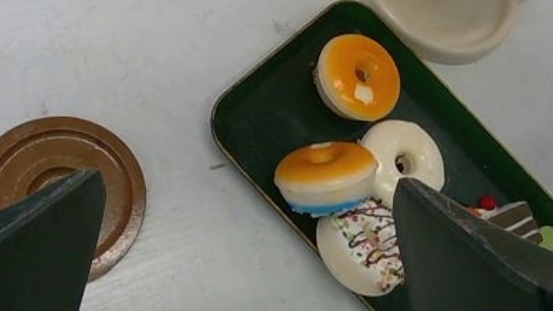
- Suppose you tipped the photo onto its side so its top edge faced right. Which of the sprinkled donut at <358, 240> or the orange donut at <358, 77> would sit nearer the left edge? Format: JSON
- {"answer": "the sprinkled donut"}
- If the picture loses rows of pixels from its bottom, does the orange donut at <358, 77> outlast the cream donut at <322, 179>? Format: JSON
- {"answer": "yes"}
